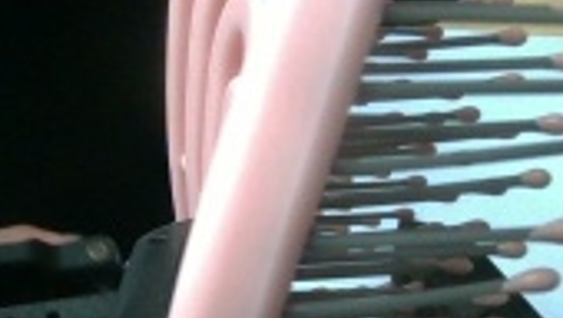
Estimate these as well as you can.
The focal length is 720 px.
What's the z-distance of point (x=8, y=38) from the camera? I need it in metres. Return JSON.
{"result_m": 1.066}
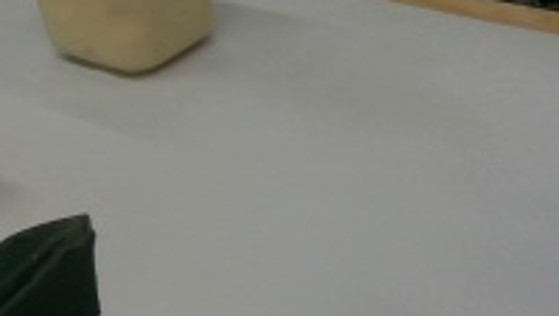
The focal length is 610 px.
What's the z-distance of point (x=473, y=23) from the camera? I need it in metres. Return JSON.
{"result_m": 0.422}
